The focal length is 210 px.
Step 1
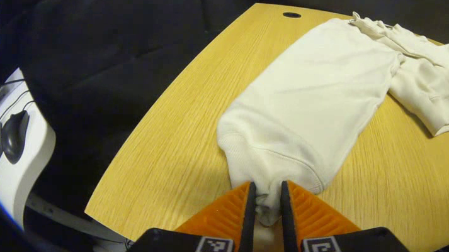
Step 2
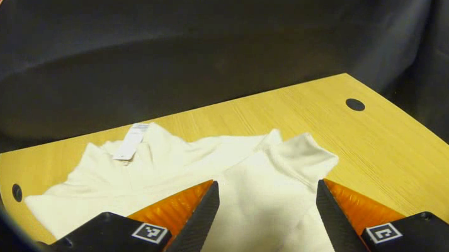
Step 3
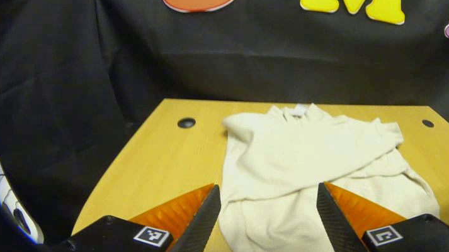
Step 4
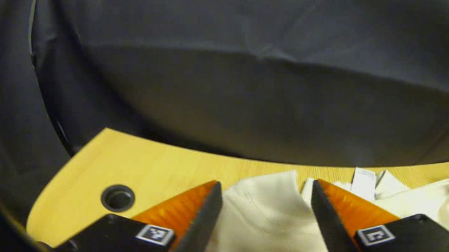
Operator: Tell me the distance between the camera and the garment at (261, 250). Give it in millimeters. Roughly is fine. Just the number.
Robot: 164
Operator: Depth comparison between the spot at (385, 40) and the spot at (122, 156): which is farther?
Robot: spot at (122, 156)
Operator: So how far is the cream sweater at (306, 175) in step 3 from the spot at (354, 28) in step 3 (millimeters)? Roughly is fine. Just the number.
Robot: 472
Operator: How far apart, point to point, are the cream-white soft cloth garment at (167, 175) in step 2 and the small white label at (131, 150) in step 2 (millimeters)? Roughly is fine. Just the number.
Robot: 86
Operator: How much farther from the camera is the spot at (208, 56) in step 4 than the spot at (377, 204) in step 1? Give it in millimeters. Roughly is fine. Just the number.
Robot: 97
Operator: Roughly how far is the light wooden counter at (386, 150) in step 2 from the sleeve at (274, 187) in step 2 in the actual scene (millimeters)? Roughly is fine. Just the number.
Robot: 244
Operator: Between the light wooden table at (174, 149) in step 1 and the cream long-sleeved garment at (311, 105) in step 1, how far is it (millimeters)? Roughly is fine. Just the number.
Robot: 143
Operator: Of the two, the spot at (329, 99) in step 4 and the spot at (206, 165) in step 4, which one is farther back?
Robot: spot at (206, 165) in step 4
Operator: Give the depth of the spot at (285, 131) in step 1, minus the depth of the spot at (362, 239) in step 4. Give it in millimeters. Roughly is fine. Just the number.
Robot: 109
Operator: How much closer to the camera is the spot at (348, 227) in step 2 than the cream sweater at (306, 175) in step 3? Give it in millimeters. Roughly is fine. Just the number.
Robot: 250
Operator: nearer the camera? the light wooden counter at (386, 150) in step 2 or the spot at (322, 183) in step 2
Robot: spot at (322, 183) in step 2
